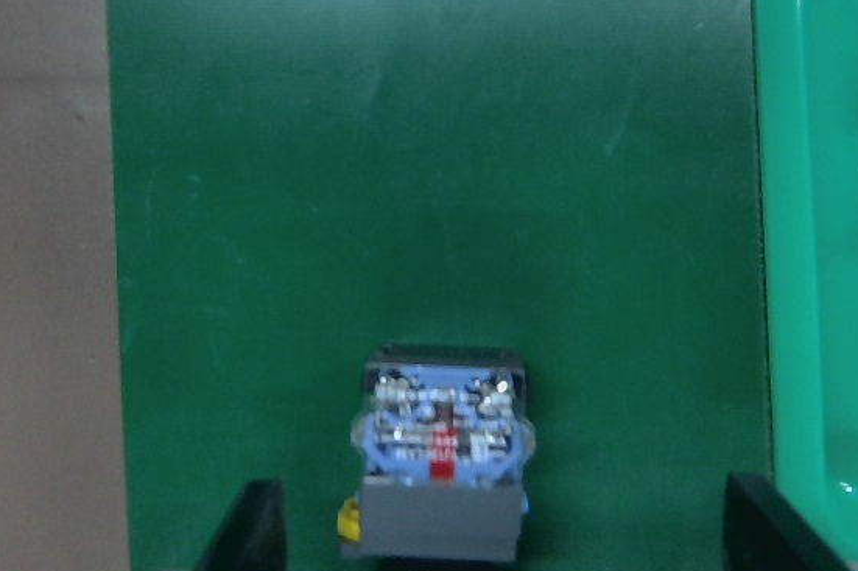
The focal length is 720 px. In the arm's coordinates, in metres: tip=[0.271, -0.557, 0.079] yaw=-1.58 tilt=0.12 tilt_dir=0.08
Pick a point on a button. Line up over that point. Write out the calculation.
Button: at (436, 459)
Going straight down, the gripper lands at: (501, 498)
Offset right in the image: about -0.013 m
Offset up in the image: about 0.015 m
Image right, in the arm's axes = (cos(yaw), sin(yaw)) = (cos(-1.58), sin(-1.58)) = (-0.009, -1.000)
Image up, in the arm's axes = (-sin(yaw), cos(yaw)) = (1.000, -0.009)
Move = offset right * image right + offset up * image up = -0.013 * (-0.009, -1.000) + 0.015 * (1.000, -0.009) = (0.015, 0.013) m
New position = tip + move = (0.271, -0.557) + (0.015, 0.013) = (0.286, -0.544) m
Distance to move = sqrt(0.015^2 + 0.013^2) = 0.01985 m
Lined up before moving (within 0.02 m)? 0.01985 < 0.02, so yes
